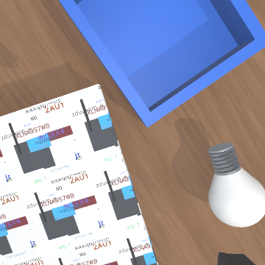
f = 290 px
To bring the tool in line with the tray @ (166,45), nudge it right.
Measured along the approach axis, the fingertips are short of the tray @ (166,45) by 113 mm.
